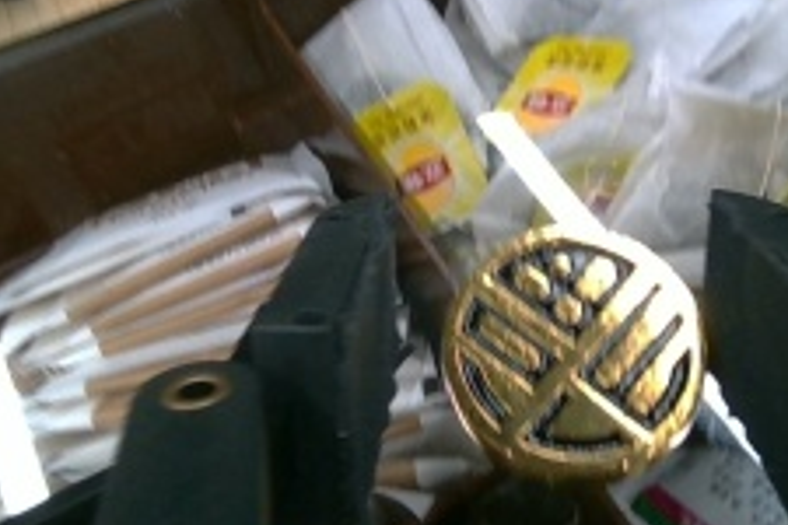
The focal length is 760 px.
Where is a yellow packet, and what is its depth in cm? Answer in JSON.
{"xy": [572, 71], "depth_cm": 17.2}
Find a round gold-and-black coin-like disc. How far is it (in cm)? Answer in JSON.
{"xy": [572, 355], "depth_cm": 8.2}
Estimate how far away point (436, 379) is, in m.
0.122
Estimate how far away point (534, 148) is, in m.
0.149
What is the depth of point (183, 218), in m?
0.160
